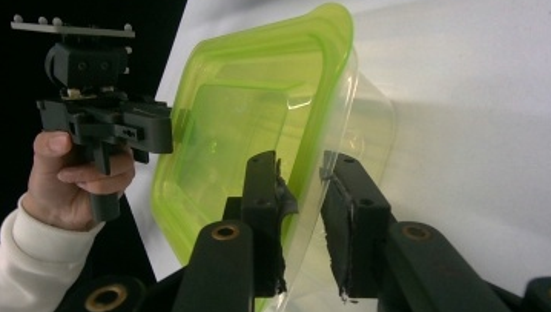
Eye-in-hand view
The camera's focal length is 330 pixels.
What distance separates the surface at (482,222) from the surface at (204,100)? -> 15.4 cm.
For the log: distance between the surface at (462,126) and the surface at (379,119)? -> 3.4 cm.
Which one is more distant from the lens: the surface at (422,74) or the surface at (141,54)? -> The surface at (141,54).
How far is the surface at (141,54) to the surface at (502,217)? -> 110.0 cm.
